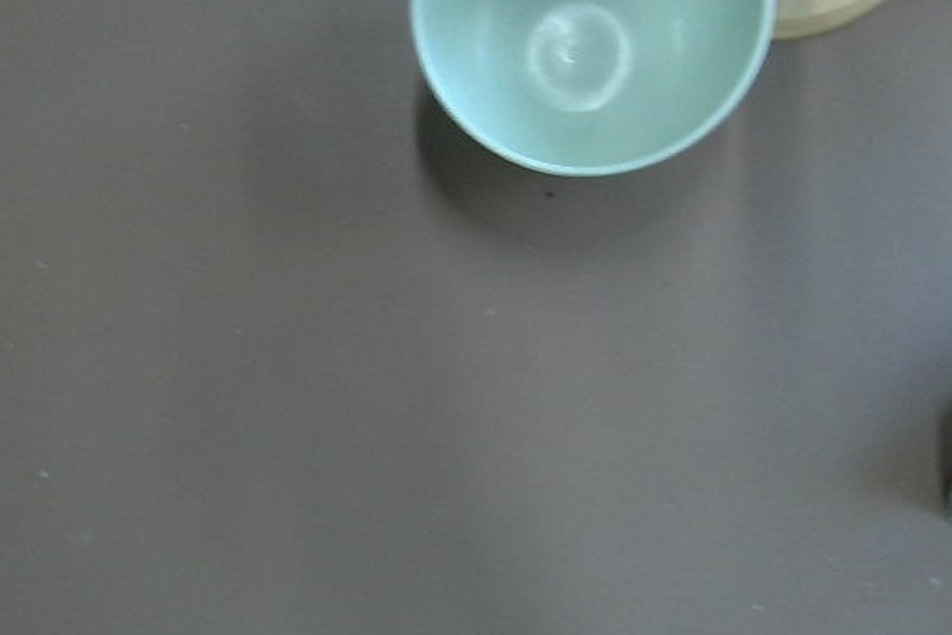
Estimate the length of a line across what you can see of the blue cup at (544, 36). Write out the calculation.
True size ≈ 12.7 cm
Edge pixels: (414, 36), (769, 36)
Size in the image = 769 − 414 = 355 px
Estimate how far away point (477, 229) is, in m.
0.354
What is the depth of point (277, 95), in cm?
36.1
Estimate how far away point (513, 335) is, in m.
0.352
